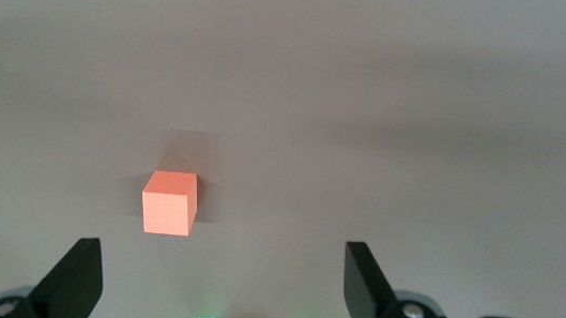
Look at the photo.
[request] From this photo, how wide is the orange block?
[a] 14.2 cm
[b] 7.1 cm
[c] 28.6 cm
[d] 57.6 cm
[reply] b
